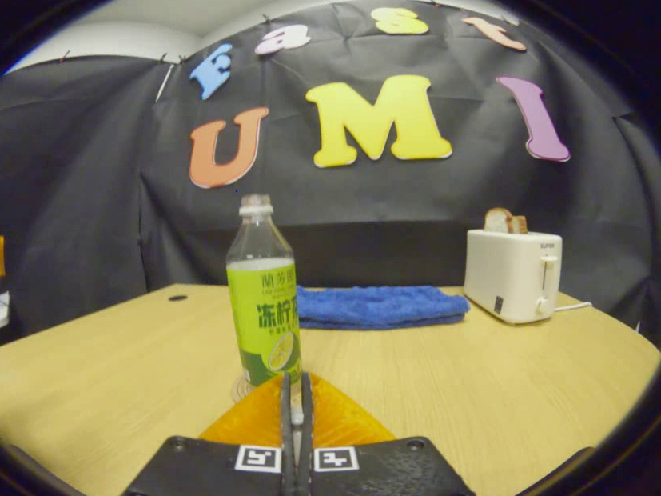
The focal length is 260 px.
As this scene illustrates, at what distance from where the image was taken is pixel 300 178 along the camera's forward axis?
0.674m

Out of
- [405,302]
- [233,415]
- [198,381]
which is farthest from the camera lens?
[405,302]

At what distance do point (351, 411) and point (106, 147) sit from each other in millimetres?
1250

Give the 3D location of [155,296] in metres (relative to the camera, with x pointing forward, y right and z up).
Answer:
(0.626, -0.521, -0.156)

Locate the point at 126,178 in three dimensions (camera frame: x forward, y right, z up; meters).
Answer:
(0.774, -0.817, 0.352)

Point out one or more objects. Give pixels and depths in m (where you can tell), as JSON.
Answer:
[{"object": "water bottle", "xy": [264, 295]}, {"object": "counter", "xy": [464, 392], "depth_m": 0.198}, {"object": "toaster", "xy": [512, 276], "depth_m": 0.334}, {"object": "blue towel", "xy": [381, 306], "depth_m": 0.446}]

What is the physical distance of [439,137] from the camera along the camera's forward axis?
0.549 metres

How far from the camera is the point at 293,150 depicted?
2.242 feet

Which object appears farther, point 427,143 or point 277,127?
point 277,127

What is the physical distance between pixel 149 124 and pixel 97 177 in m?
0.403

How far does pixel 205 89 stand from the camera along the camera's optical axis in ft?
2.668

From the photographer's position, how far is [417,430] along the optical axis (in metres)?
0.153

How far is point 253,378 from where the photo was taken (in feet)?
0.675

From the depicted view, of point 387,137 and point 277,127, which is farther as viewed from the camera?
point 277,127

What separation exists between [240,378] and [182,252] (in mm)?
713

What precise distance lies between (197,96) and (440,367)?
1.285 meters

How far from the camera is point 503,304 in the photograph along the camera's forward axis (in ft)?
1.155

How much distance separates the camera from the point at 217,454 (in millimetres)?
51
